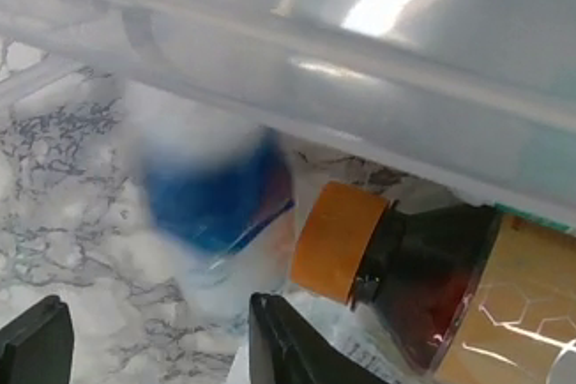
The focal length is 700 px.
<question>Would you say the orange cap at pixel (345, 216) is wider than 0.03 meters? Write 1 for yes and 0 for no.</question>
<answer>0</answer>
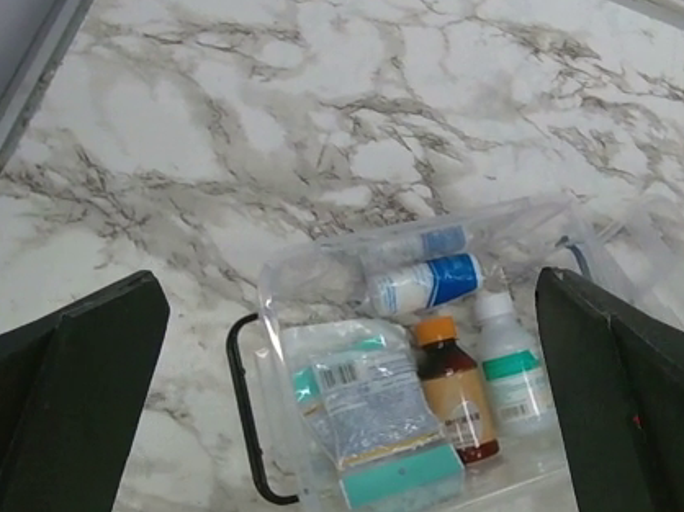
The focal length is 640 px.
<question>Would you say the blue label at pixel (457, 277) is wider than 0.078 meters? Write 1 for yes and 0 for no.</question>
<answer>0</answer>
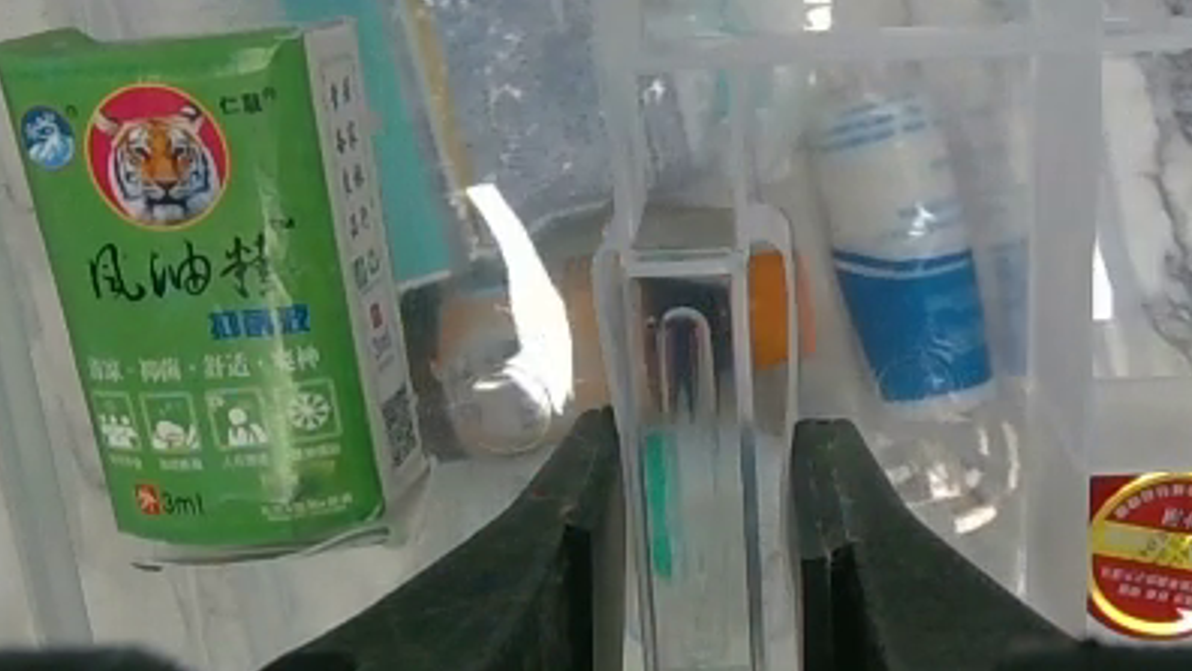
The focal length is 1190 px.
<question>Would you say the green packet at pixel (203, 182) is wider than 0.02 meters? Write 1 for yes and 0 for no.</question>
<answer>1</answer>
